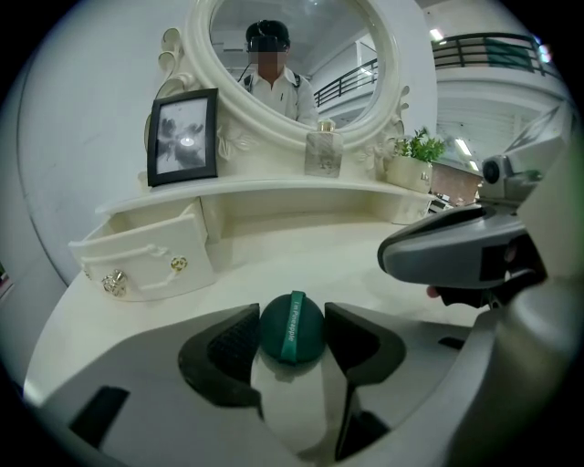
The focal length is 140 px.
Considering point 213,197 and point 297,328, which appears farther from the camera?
point 213,197

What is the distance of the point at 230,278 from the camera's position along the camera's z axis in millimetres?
148

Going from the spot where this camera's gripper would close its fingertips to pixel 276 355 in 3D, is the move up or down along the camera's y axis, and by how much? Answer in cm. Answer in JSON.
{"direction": "down", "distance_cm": 2.0}

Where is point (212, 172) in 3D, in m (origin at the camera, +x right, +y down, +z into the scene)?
(-0.119, -0.095, 0.181)

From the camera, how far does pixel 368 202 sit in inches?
14.61

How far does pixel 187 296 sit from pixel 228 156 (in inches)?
9.61

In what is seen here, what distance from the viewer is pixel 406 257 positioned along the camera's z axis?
0.220 feet

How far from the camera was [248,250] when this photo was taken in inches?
7.66

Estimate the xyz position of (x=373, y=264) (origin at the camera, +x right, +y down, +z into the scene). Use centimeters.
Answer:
(12.4, 4.5, 18.8)

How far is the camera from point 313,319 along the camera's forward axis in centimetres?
8.7

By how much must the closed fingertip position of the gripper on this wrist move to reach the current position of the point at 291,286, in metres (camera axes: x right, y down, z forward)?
(-0.008, 0.004, 0.038)

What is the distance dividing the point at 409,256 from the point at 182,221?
161 mm

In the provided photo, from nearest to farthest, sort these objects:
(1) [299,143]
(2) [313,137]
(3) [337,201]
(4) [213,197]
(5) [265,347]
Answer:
(5) [265,347], (4) [213,197], (2) [313,137], (1) [299,143], (3) [337,201]

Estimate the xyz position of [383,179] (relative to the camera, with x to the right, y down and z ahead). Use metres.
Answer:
(0.278, -0.170, 0.352)

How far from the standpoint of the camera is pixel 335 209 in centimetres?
35.6

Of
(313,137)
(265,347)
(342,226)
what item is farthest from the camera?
(342,226)

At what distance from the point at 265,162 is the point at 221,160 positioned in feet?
0.28

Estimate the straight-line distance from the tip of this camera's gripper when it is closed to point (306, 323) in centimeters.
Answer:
2.7

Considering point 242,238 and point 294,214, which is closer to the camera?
point 242,238

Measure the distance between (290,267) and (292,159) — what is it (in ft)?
0.74

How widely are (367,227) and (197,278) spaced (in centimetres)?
32.6

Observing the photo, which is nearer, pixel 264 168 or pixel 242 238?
pixel 242 238

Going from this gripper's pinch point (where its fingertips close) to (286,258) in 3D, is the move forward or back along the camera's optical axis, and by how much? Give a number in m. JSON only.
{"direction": "forward", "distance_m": 0.078}

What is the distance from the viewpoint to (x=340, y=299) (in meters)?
0.14

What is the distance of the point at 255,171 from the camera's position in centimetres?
26.1

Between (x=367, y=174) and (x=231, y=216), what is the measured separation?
0.37 metres

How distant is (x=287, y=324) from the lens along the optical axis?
8.1 centimetres
